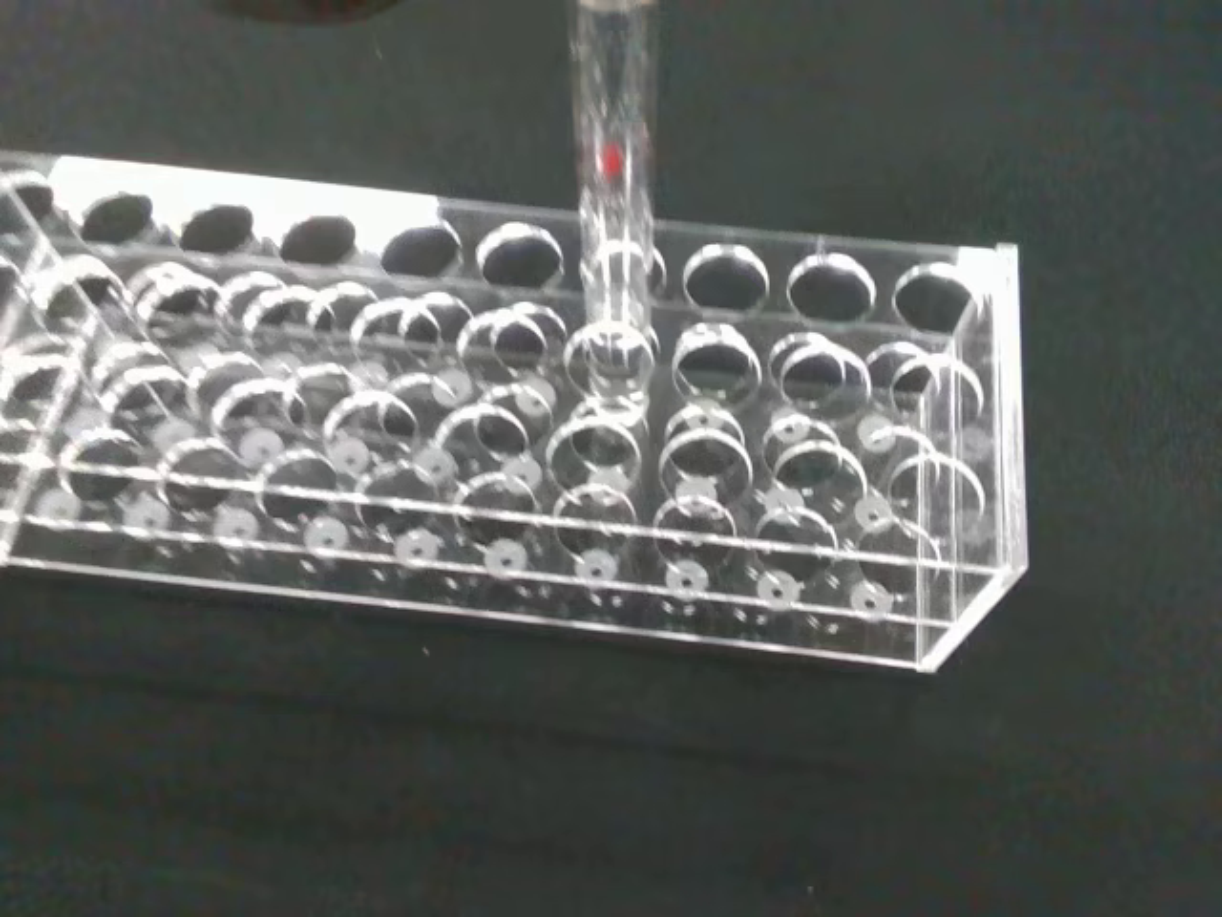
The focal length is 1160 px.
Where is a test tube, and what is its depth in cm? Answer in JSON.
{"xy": [613, 33], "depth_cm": 21.1}
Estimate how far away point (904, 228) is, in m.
0.36
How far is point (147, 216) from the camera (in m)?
0.35
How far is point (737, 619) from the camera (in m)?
0.30
